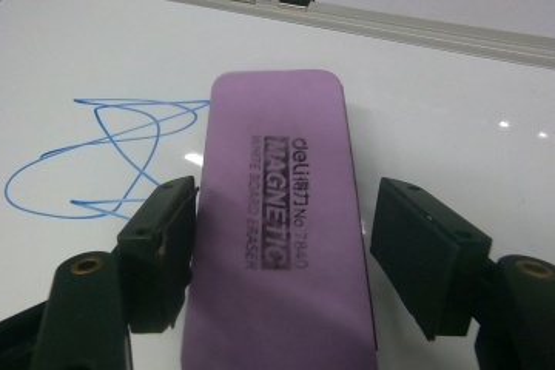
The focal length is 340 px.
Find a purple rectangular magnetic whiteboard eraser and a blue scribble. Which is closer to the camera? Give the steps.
Purple rectangular magnetic whiteboard eraser: pixel (278, 316), depth ≈ 7.7 cm
Blue scribble: pixel (136, 105), depth ≈ 18.1 cm
Depths: 7.7 < 18.1
Answer: purple rectangular magnetic whiteboard eraser
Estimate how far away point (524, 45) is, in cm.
15.3
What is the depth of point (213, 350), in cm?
7.5
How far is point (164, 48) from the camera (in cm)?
19.9
